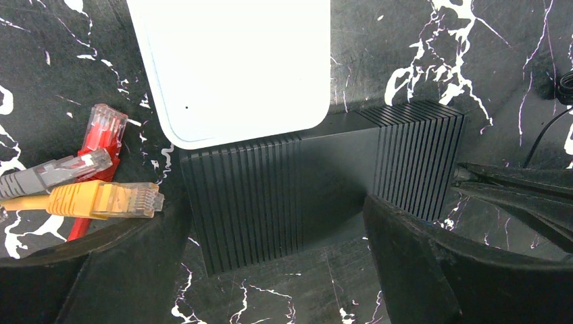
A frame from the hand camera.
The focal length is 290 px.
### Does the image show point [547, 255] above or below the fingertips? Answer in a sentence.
In the image, point [547, 255] is below the fingertips.

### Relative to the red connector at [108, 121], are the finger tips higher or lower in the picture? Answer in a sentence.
In the picture, the finger tips appear lower than the red connector at [108, 121].

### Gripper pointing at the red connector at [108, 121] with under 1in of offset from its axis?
no

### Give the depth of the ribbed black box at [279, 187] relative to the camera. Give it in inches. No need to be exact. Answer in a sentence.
That's 5in.

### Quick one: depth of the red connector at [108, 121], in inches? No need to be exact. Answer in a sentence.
It's about 4in away.

